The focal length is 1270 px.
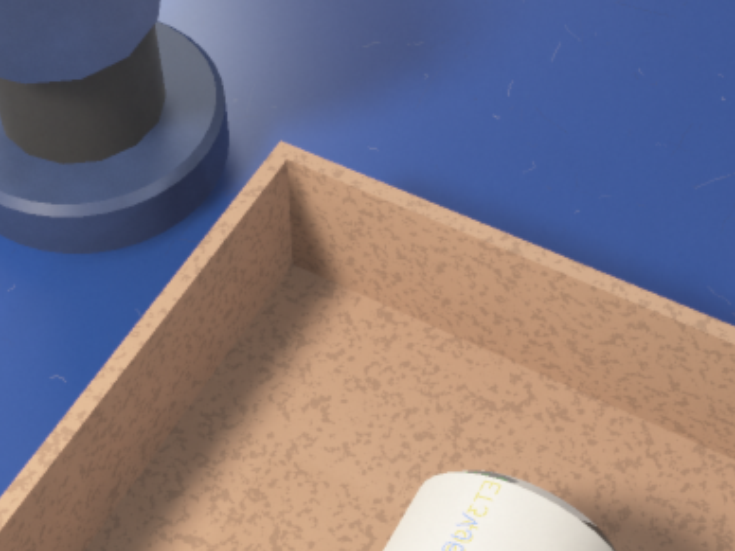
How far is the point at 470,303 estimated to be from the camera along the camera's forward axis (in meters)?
0.543

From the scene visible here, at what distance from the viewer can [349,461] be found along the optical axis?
0.528 meters

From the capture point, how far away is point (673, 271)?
1.950ft

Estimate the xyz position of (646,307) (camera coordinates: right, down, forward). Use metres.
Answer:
(0.106, 0.012, 0.489)

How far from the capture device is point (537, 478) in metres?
0.525

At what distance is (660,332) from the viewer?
0.496m

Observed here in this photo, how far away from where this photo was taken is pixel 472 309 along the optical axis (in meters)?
0.546

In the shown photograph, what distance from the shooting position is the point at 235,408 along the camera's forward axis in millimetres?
542

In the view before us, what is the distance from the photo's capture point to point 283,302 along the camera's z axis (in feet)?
1.892

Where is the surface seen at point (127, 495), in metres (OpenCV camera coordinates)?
(-0.099, 0.091, 0.516)

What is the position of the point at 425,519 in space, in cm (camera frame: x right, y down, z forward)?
(2.0, 8.4, 43.4)

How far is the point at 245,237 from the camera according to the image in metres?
0.525
